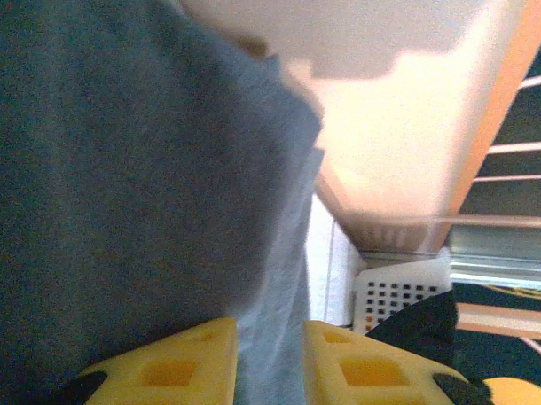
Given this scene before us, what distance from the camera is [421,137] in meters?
0.200

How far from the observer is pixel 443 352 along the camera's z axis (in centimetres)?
35.0

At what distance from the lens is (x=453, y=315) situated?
36.2cm

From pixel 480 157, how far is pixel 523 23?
11.7 centimetres

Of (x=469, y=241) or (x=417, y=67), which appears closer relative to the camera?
(x=417, y=67)

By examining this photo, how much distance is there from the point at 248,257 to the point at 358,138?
0.122 metres

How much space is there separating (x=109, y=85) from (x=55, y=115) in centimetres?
1.6

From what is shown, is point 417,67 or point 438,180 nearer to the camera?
point 417,67

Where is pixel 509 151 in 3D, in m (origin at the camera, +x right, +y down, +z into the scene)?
(0.149, -0.032, 0.220)

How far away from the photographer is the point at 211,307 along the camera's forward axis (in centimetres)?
10.1

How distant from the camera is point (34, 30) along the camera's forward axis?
65mm

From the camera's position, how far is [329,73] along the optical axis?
0.498 ft

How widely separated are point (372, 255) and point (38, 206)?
1.804 feet

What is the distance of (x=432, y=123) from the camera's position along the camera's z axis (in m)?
0.186

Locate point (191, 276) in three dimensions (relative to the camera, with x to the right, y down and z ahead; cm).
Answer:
(-2.2, 2.0, 9.5)

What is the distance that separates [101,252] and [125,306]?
0.014 meters

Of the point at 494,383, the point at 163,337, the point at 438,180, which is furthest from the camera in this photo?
the point at 494,383

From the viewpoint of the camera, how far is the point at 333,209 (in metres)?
0.328

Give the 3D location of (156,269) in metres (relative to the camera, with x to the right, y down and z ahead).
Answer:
(-0.028, 0.017, 0.086)

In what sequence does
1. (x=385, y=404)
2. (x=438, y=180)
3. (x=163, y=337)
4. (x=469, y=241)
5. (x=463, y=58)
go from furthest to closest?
(x=469, y=241), (x=438, y=180), (x=463, y=58), (x=163, y=337), (x=385, y=404)

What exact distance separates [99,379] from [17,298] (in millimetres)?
21

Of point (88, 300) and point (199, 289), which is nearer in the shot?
point (88, 300)

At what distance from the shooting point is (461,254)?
53.6 cm
